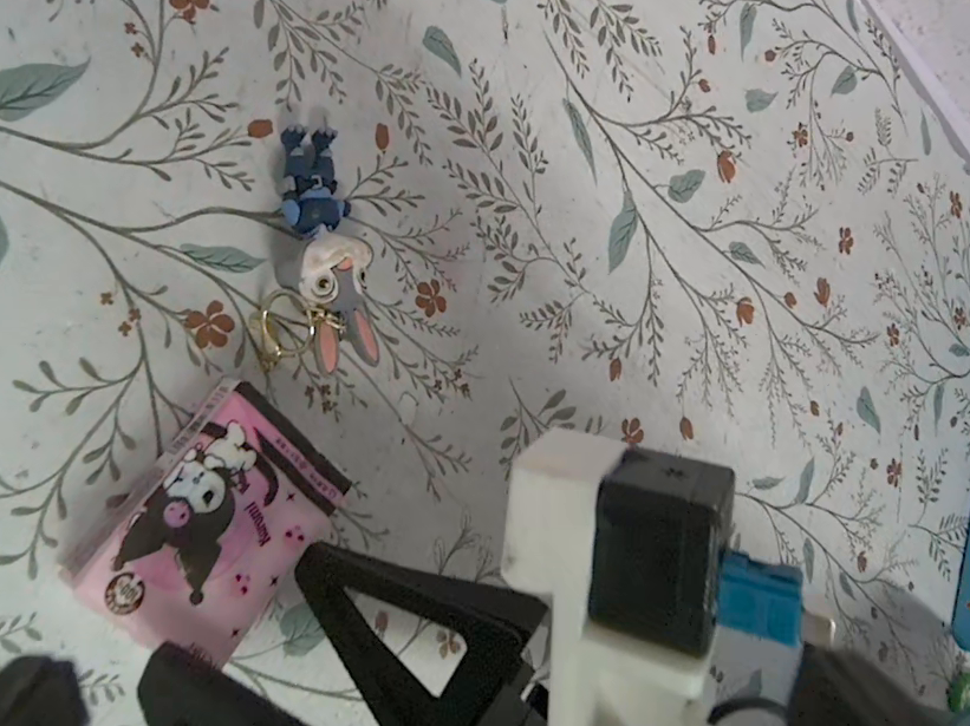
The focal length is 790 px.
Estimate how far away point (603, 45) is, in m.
0.39
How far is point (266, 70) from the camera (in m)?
0.29
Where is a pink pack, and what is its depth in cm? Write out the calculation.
Location: (177, 566)
Opposite edges: (145, 476), (277, 584)
Apparent size = √((277 - 145)² + (584 - 476)²) = 171 px
Actual size ≈ 5.3 cm
Distance = focal length · actual size / apparent size = 790 · 5.3 / 171 = 24.5 cm
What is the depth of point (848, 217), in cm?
50.2
